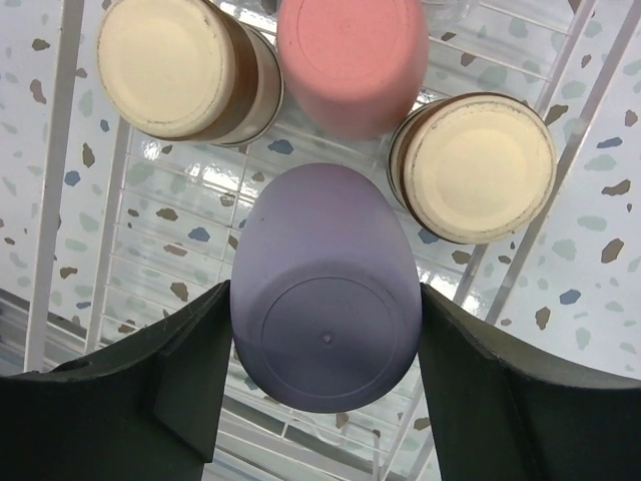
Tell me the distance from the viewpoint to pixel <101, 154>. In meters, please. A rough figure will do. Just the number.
0.33
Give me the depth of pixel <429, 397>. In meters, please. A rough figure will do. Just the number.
0.12
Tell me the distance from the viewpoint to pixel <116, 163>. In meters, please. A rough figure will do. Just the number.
0.33
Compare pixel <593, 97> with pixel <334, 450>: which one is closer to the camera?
pixel <593, 97>
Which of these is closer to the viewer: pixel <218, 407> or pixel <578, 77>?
pixel <218, 407>
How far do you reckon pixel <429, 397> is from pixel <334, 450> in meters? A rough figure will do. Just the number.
0.29
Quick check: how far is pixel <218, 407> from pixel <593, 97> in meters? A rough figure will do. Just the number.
0.31
